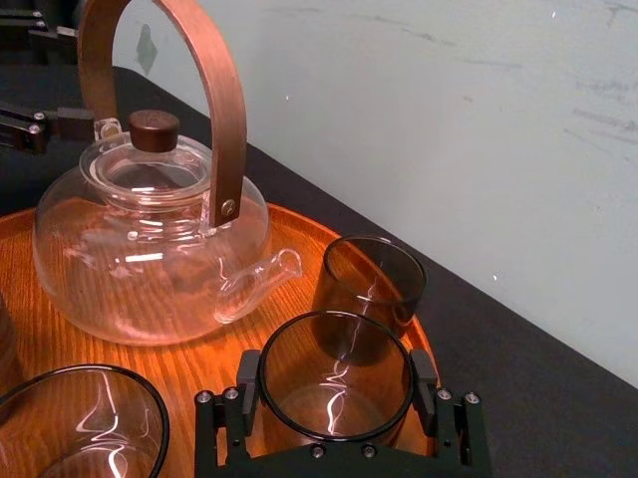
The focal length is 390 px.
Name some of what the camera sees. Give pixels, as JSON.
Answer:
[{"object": "glass", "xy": [335, 397]}]

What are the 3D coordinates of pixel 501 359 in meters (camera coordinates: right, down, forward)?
(0.133, 0.084, 0.286)

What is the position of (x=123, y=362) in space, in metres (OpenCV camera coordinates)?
(-0.114, 0.068, 0.224)

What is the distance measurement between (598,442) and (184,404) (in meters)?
0.252

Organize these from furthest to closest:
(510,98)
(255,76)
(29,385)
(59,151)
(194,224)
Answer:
(255,76) > (59,151) > (510,98) > (194,224) > (29,385)

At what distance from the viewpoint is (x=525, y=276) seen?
0.328 m

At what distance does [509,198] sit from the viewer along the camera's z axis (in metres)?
0.319

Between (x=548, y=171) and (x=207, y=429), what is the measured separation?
0.946 feet

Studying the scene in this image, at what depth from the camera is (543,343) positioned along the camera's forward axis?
309 millimetres

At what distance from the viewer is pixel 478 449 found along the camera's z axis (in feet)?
0.447

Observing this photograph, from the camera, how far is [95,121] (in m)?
0.243

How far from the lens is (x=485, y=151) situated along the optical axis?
321 millimetres

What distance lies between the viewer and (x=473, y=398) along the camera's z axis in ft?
0.488

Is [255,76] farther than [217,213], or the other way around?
[255,76]

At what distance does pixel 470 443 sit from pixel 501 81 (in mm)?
266

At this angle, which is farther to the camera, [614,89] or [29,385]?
[614,89]

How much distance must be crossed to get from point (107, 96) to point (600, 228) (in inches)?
13.68

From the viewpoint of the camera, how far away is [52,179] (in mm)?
367
